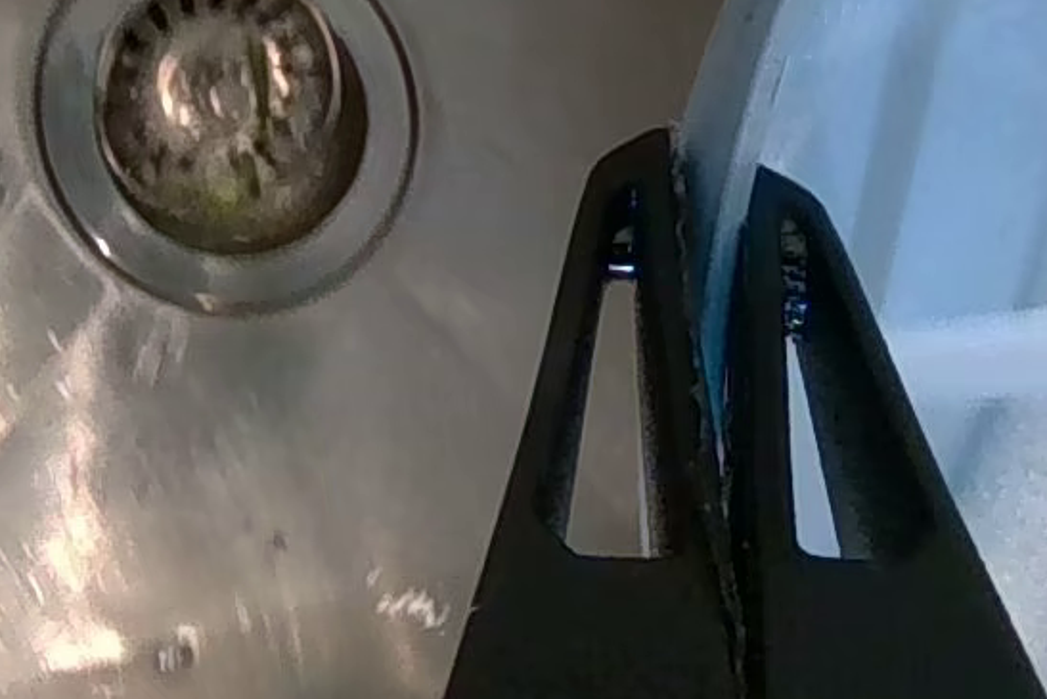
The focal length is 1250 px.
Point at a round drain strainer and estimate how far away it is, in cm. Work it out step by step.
Pixel: (222, 64)
Edge pixels: (39, 112), (412, 112)
Apparent span = 412 - 39 = 373 px
Real span ≈ 11.2 cm
Distance from the camera = focal length · real span / apparent span = 1250 · 11.2 / 373 = 37.5 cm
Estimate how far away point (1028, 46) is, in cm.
18.0
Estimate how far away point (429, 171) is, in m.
0.403
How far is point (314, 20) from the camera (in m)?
0.376
